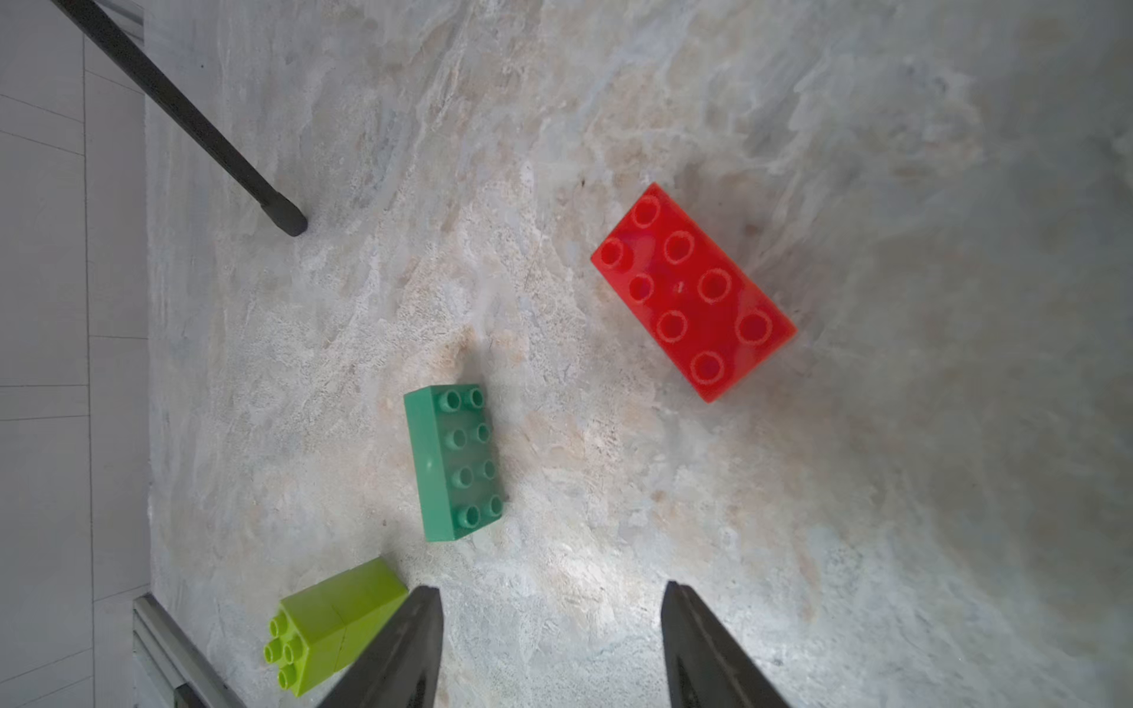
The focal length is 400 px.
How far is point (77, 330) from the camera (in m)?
0.511
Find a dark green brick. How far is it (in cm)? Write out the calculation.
Pixel: (456, 462)
Opposite edges: (415, 467), (493, 455)
Size in pixels = √((493 - 415)² + (467 - 455)²) = 79 px
Actual size ≈ 3.5 cm
Distance = focal length · actual size / size in pixels = 400 · 3.5 / 79 = 17.7 cm
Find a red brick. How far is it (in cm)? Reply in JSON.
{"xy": [692, 291], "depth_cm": 12.6}
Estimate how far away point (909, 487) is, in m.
0.113
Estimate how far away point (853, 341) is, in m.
0.119
